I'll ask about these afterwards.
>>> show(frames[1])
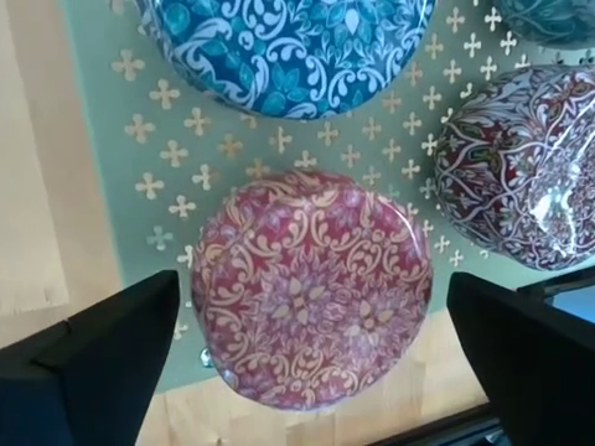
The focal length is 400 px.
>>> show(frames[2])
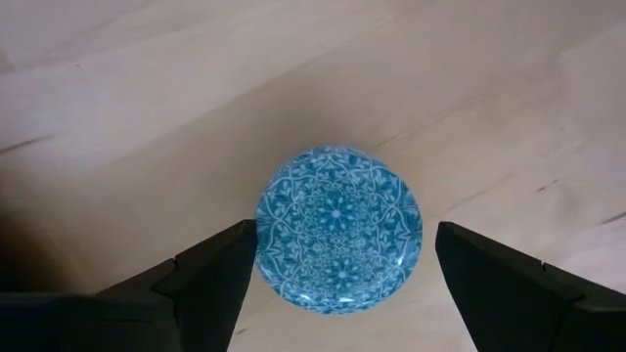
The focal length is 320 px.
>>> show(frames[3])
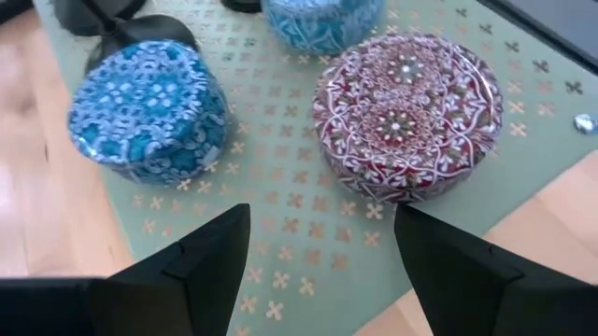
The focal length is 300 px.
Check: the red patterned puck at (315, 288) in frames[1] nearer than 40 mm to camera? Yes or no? no
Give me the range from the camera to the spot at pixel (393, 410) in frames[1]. 377 mm
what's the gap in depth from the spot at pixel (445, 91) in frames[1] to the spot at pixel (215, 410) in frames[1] 169 mm
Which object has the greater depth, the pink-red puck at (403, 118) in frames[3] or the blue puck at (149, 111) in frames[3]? the blue puck
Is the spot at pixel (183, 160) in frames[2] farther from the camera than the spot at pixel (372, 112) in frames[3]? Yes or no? yes
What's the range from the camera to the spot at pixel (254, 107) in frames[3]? 149 mm
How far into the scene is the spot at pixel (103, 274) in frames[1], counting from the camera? 241 mm
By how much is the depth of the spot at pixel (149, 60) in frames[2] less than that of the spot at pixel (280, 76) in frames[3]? 29 mm
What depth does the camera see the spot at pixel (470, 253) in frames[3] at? 69 mm
